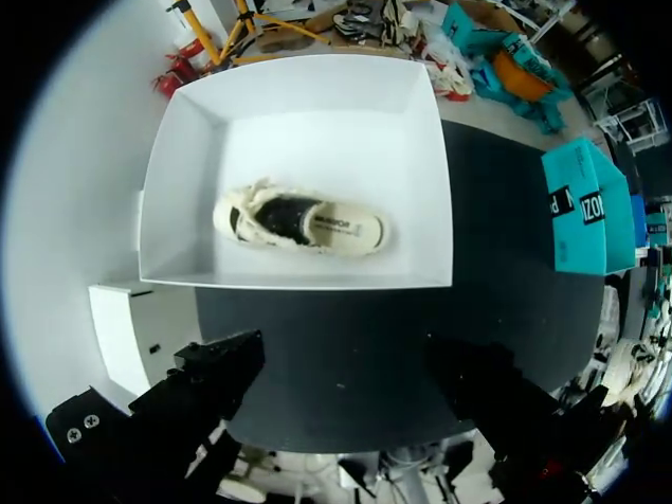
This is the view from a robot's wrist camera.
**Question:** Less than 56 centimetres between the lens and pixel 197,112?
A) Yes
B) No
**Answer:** A

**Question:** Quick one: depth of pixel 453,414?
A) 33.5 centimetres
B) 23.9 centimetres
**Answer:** A

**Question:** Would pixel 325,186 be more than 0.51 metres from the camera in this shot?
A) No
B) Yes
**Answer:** A

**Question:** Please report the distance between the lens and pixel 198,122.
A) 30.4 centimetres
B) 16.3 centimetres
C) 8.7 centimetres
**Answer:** A

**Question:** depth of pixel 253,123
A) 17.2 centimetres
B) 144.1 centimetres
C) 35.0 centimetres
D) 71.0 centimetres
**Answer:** C

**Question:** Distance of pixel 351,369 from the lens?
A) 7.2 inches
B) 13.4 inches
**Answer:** B

